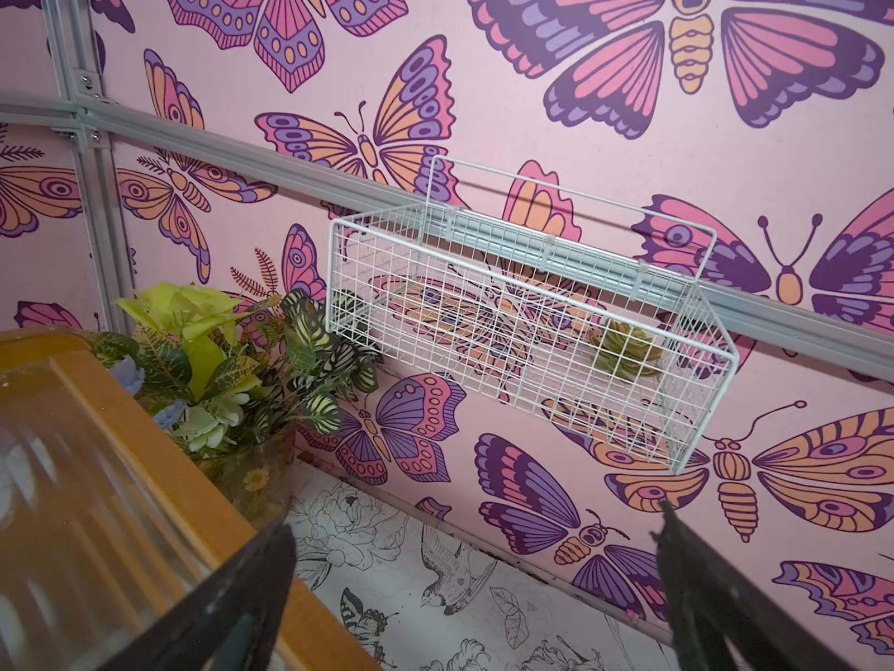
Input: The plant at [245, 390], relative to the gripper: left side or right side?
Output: left
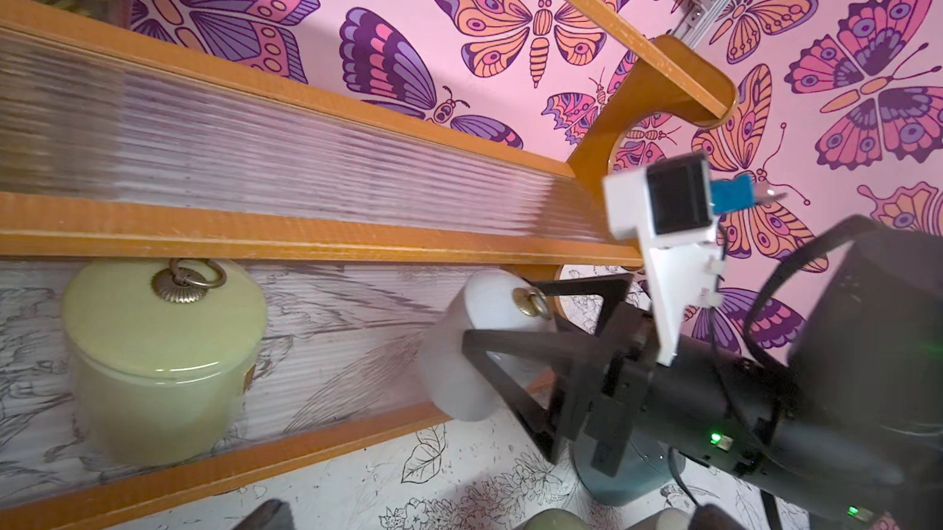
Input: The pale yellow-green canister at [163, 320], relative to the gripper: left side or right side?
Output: left
